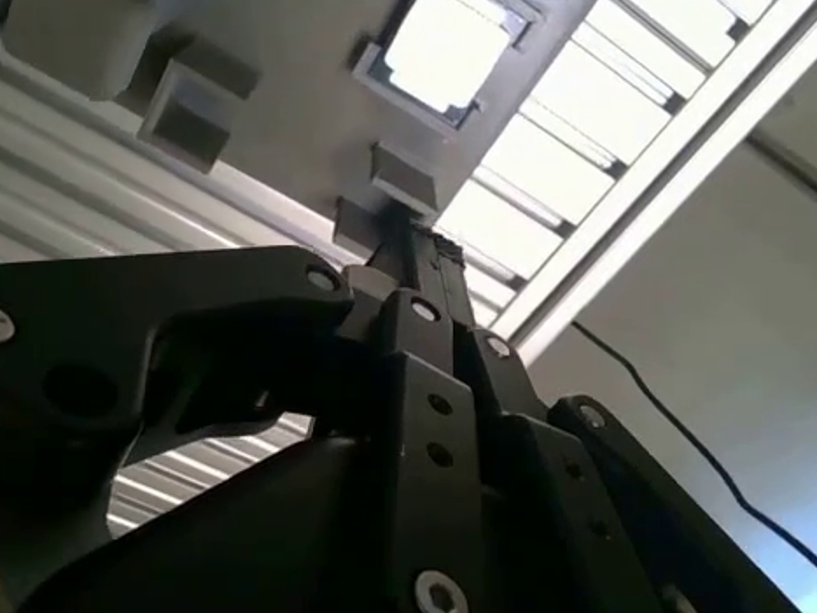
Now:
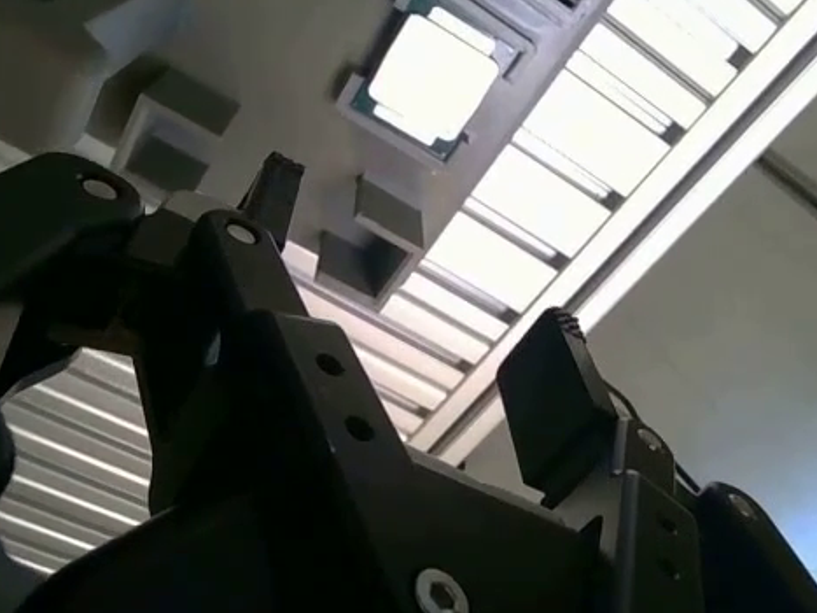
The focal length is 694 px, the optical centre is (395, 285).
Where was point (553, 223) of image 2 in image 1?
[559, 191]
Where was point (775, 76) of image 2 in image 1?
[771, 48]
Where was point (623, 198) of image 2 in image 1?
[626, 167]
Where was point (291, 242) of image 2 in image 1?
[308, 209]
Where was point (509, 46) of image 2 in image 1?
[519, 16]
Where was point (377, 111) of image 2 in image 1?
[392, 79]
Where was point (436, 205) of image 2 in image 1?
[448, 172]
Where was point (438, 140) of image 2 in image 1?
[451, 108]
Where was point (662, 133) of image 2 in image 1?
[663, 104]
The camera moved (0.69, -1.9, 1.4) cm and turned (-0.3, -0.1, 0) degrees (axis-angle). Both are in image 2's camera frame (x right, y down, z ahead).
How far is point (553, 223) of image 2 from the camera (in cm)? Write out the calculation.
Same point in image 1: (559, 191)
Lens distortion: small
With the camera's turn undone = (559, 191) rotated by (0.3, 0.1, 0) degrees = (560, 187)
Parallax in y = 187 - 223 = -36 px
Pixels from centre = 187 - 285 = -98 px
Depth = (focal length × move down - pixels from centre × move ahead) / parallax = (694 × (-1.9) - (-98) × 1.4) / (-36) = (-1318.6 - (-137.2)) / (-36) = -1181.4 / (-36) = 32.8 cm
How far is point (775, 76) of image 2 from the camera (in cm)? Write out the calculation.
Same point in image 1: (771, 48)
Lens distortion: small
With the camera's turn undone = (771, 48) rotated by (0.3, 0.1, 0) degrees = (773, 44)
Parallax in y = 44 - 76 = -32 px
Pixels from centre = 44 - 285 = -241 px
Depth = (focal length × move down - pixels from centre × move ahead) / parallax = (694 × (-1.9) - (-241) × 1.4) / (-32) = (-1318.6 - (-337.4)) / (-32) = -981.2 / (-32) = 30.7 cm
